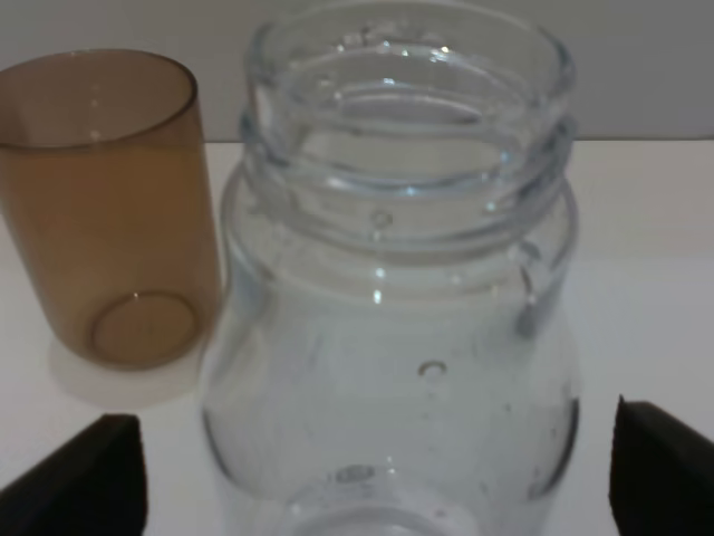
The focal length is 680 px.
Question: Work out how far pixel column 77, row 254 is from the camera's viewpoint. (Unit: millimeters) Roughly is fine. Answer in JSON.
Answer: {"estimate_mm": 217}

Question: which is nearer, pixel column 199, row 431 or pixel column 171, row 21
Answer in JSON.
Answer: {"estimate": "pixel column 199, row 431"}

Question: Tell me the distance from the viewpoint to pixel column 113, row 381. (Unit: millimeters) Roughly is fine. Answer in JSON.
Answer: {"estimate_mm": 250}

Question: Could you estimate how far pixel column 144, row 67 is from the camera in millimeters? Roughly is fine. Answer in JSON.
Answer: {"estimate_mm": 236}

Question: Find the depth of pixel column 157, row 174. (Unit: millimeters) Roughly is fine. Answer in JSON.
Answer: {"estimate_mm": 206}

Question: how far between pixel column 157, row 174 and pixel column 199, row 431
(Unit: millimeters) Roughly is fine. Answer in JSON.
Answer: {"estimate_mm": 89}

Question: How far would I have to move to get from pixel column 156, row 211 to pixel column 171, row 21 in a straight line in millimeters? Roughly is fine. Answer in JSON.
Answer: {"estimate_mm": 176}

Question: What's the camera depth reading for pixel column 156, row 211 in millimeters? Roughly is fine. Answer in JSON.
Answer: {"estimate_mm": 213}

